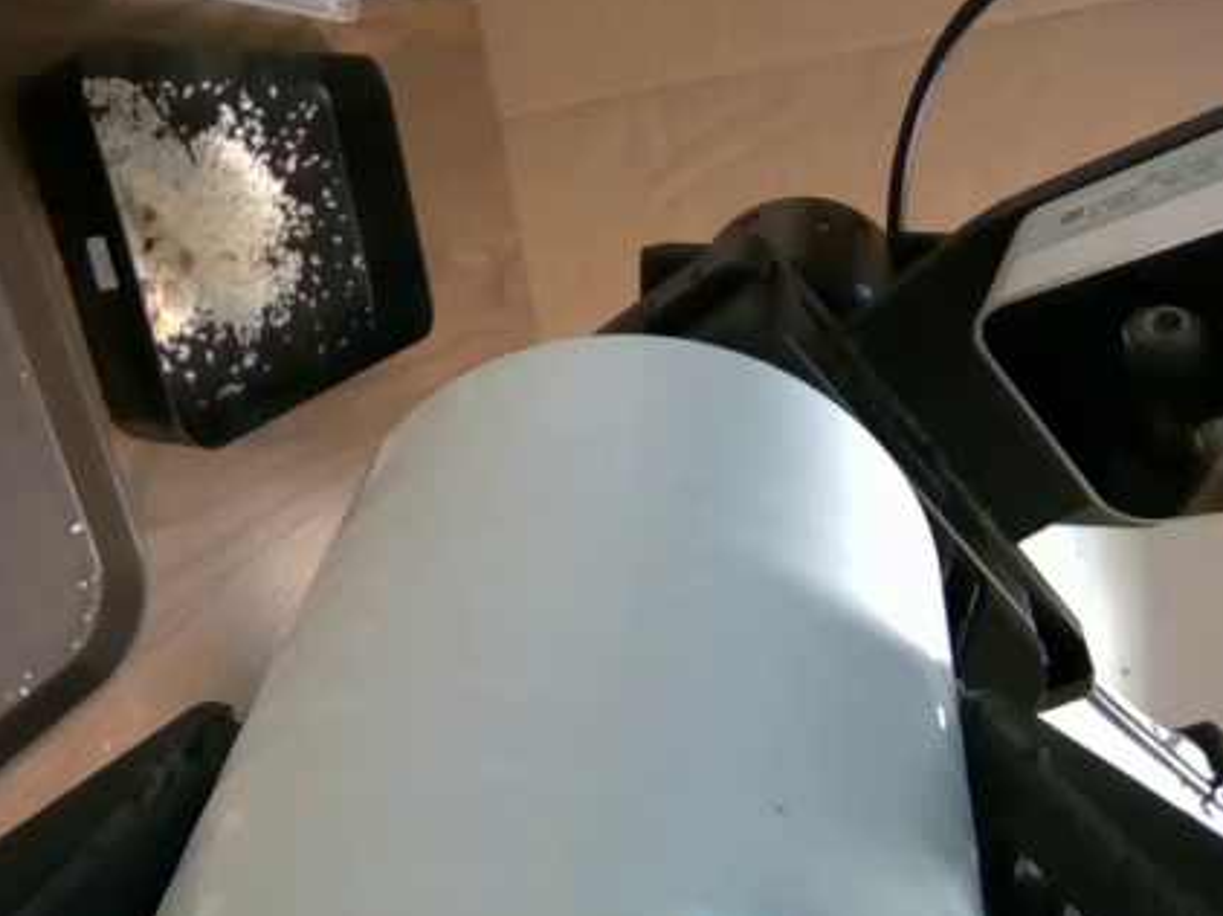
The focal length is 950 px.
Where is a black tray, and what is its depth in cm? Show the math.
Position in the image: (247, 392)
Edges: (184, 46), (295, 403)
Span in the image = sqrt((295 - 184)^2 + (403 - 46)^2) = 374 px
True span: about 20.1 cm
Depth = focal length * true span / span in the image = 950 * 20.1 / 374 = 51.1 cm
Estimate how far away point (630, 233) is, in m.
0.901
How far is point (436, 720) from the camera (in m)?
0.074
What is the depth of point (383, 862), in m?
0.066
